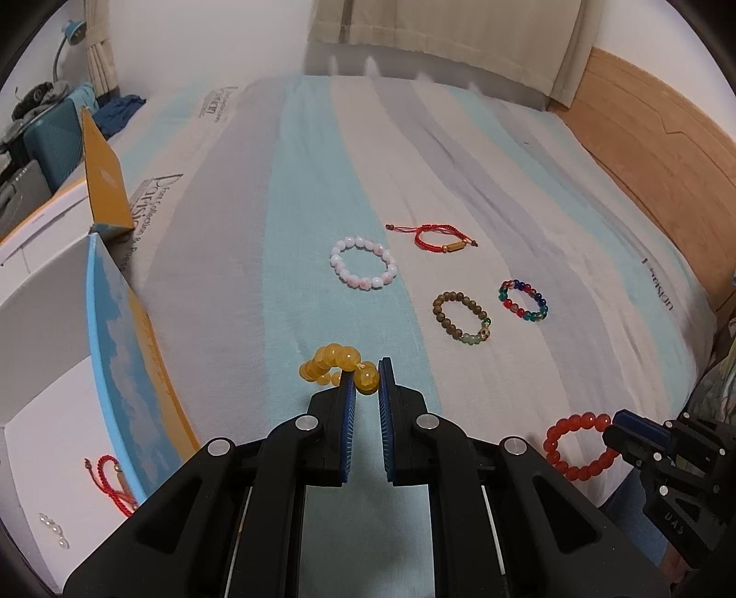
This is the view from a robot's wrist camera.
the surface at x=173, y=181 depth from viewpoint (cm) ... 38
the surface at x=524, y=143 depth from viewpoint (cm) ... 73
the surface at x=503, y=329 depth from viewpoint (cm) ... 28
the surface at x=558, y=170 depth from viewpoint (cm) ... 66
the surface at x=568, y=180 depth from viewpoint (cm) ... 62
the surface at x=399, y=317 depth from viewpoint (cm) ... 27
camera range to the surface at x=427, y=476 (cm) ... 6
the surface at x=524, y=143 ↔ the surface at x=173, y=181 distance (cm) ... 99
